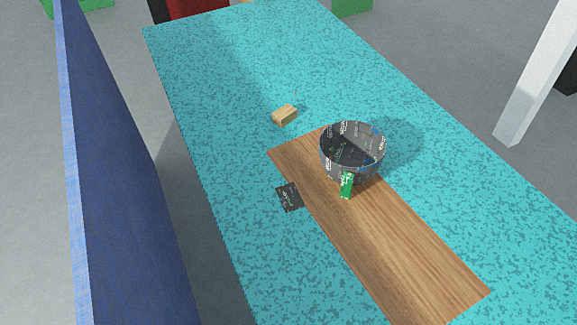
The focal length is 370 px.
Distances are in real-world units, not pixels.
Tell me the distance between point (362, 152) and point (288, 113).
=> 255 millimeters
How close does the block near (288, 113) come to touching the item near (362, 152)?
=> 162 millimeters
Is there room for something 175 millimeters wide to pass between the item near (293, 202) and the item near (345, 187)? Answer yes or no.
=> no
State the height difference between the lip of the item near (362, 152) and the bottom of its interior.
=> 88 millimeters
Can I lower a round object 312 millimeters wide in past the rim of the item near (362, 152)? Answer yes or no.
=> no
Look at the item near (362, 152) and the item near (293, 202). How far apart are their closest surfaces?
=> 87 millimeters
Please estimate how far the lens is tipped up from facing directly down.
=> 42 degrees
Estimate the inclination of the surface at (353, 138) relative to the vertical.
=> 13 degrees
